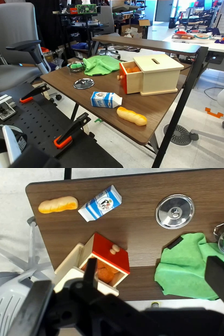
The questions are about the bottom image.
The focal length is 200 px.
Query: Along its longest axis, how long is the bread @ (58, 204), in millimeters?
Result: roughly 104 mm
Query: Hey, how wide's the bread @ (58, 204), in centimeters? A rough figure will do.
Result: roughly 3 cm
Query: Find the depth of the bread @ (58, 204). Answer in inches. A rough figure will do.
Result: roughly 19 in
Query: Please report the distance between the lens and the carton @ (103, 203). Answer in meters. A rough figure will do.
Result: roughly 0.46 m
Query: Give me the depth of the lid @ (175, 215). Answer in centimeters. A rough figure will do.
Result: roughly 51 cm
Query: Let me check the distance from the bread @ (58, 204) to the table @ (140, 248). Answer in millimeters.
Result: roughly 257 mm
